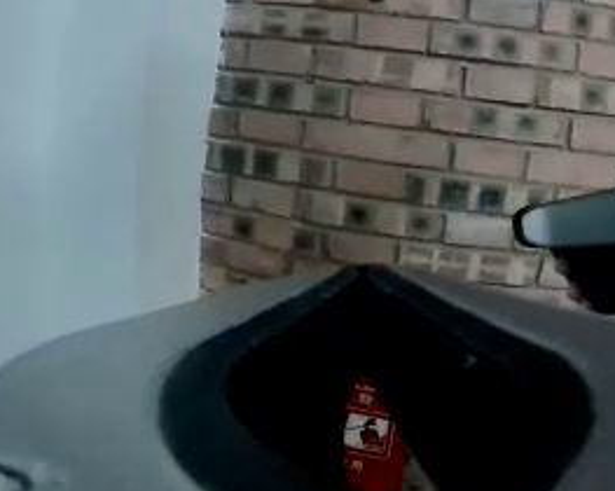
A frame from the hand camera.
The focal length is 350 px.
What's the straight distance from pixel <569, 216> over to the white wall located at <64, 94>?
61.4 cm.
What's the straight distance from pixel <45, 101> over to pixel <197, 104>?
23.9 cm.
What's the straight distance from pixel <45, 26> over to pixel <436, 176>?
63.6 cm.
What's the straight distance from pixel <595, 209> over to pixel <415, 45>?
41.4 cm.
